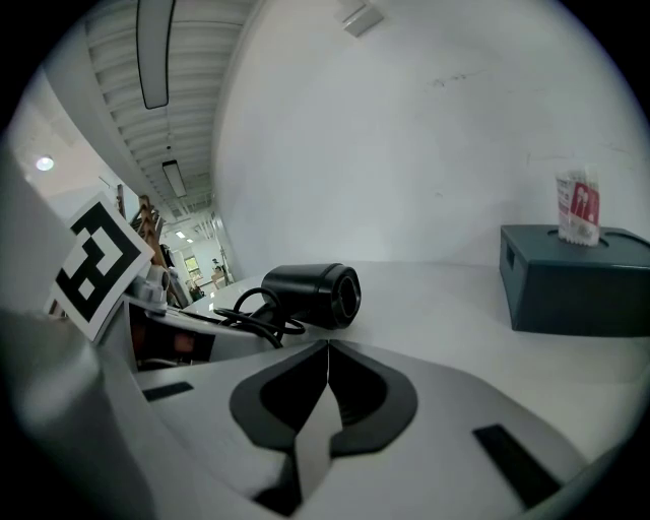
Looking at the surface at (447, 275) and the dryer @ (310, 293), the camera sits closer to the dryer @ (310, 293).
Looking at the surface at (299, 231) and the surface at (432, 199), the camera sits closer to the surface at (432, 199).
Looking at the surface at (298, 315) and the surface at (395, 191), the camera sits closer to the surface at (298, 315).
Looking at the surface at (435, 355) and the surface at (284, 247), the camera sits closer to the surface at (435, 355).
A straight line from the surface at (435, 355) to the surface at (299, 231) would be 546 mm long.
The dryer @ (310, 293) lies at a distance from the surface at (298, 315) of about 30 mm.
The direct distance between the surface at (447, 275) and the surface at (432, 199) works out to 132 mm.
